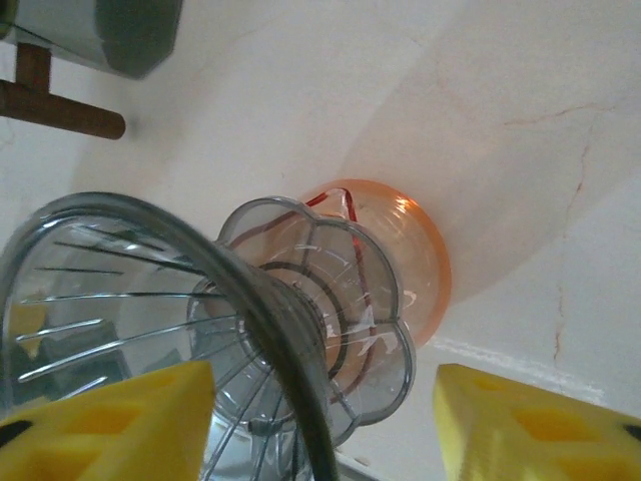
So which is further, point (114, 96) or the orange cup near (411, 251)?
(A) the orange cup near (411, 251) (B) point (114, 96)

(B)

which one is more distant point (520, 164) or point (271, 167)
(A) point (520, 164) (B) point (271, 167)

(B)

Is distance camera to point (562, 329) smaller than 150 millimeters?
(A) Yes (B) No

(B)

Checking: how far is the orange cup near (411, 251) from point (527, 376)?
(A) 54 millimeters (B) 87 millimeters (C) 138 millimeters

(B)

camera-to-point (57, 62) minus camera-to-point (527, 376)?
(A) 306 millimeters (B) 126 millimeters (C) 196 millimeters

(B)

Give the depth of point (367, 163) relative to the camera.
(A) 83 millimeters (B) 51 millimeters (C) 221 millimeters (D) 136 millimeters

(C)

